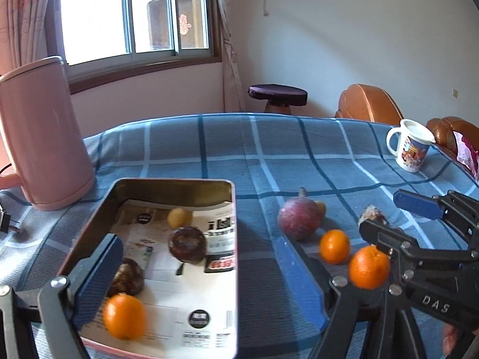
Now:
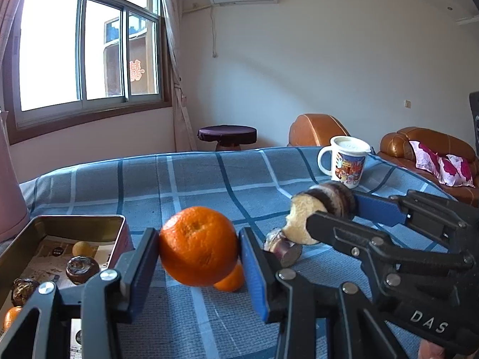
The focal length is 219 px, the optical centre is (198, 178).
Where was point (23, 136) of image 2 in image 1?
[70, 91]
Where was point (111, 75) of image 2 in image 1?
[156, 29]
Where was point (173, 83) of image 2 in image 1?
[223, 39]
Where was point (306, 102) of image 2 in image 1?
[358, 71]
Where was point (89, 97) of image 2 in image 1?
[137, 50]
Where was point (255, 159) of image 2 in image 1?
[333, 129]
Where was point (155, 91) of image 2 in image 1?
[205, 46]
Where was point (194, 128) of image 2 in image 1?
[244, 84]
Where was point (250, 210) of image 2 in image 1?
[334, 181]
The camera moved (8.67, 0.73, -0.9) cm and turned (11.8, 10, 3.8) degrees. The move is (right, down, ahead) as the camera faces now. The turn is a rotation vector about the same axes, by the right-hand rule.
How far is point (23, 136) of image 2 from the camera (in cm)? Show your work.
In image 1: (70, 91)
Lens distortion: too large to triangulate
Depth by eye ≈ 84.1 cm
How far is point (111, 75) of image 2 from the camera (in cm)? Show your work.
In image 1: (156, 29)
Lens distortion: too large to triangulate
Depth by eye ≈ 156.2 cm
